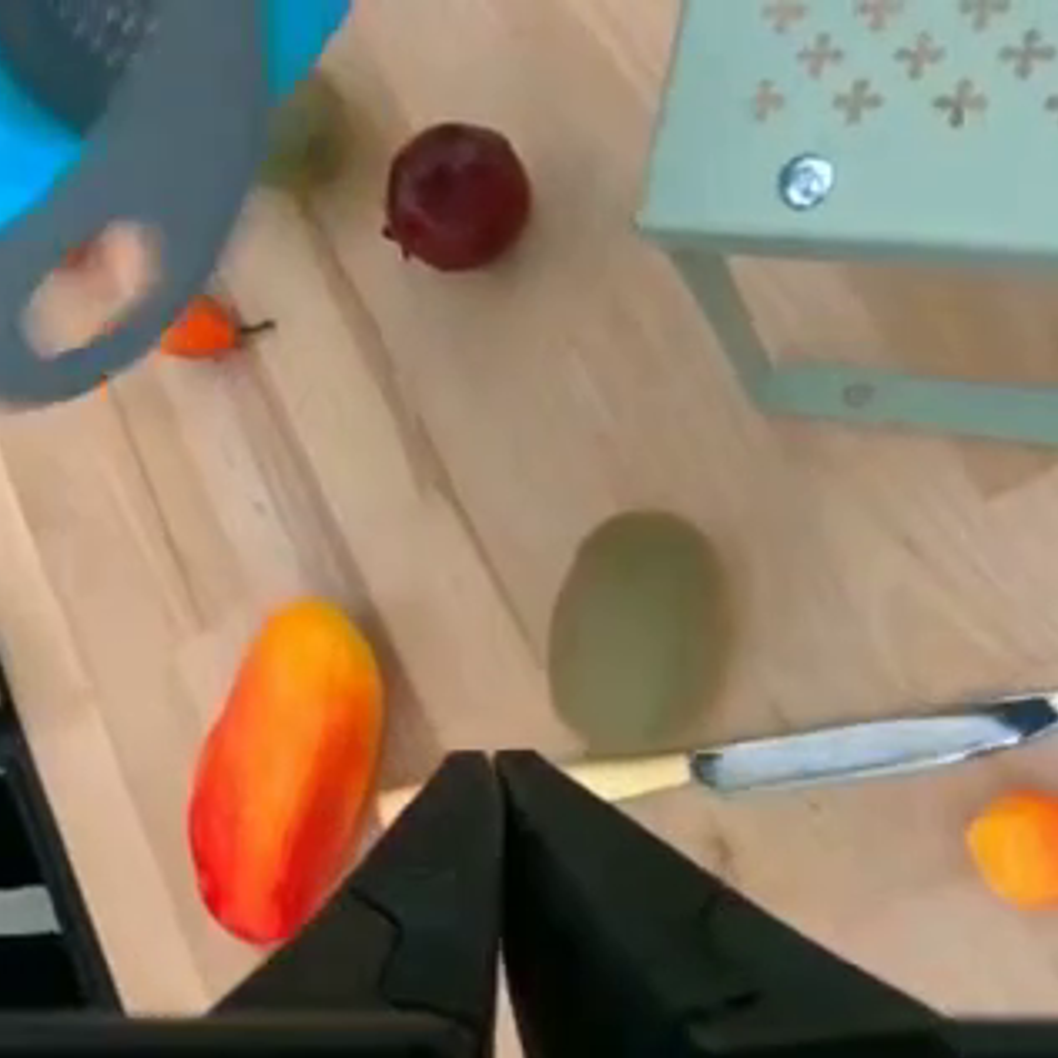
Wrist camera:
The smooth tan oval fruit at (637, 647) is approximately 5.1 centimeters in width.
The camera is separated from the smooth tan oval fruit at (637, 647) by 31.0 centimeters.
